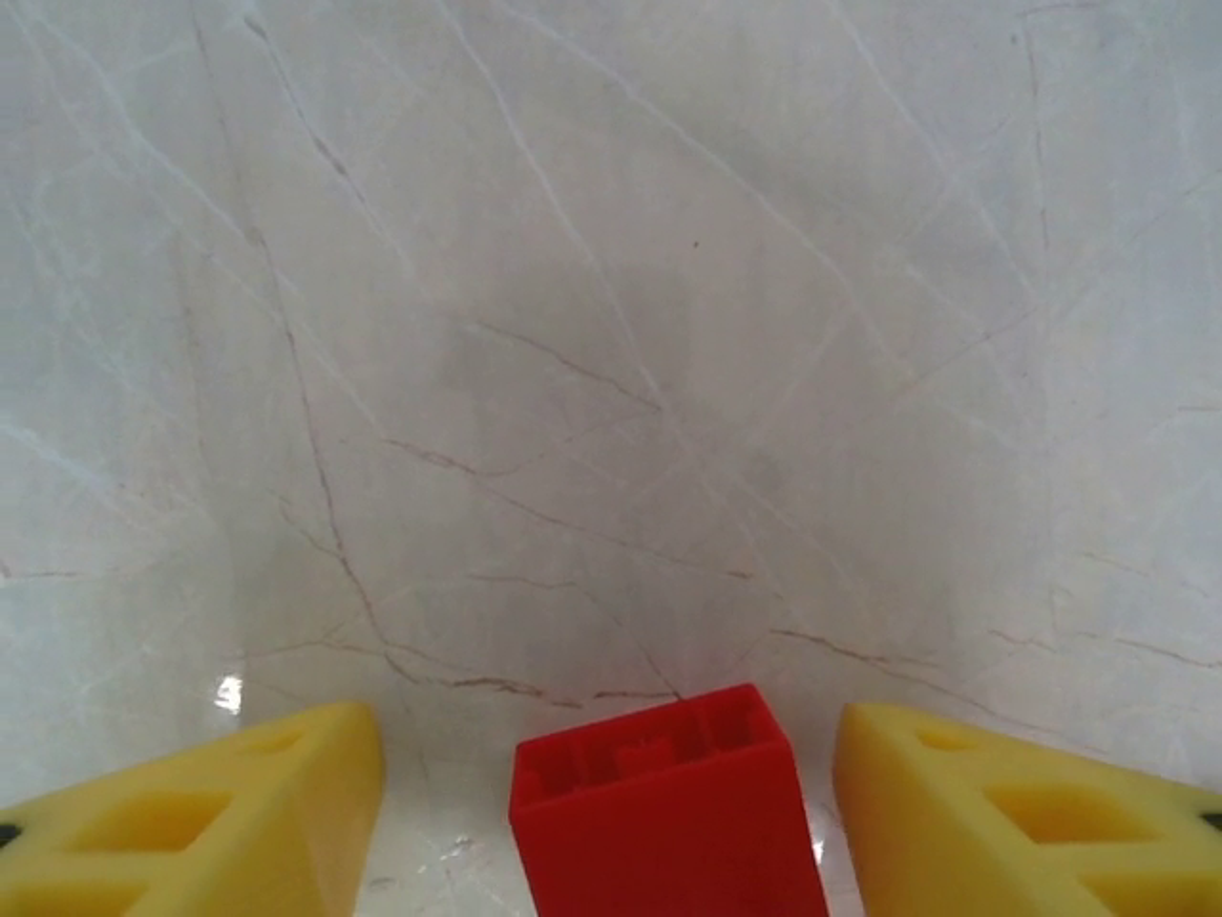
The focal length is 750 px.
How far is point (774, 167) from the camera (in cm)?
8.7
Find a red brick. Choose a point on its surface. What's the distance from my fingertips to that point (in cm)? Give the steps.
Where the fingertips would meet: at (606, 744), depth ≈ 9.3 cm
Red brick: at (669, 814), depth ≈ 7.6 cm
Ahead = object depth - fingertip depth = 7.6 - 9.3 = -1.7 cm
Right of the fingertips ≈ 0.6 cm
Down from the fingertips ≈ 0.1 cm
Total distance = sqrt(ahead^2 + right^2 + down^2) = sqrt((-1.7)^2 + 0.6^2 + 0.1^2) = 1.8 cm
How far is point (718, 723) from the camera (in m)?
0.085
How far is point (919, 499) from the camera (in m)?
0.093
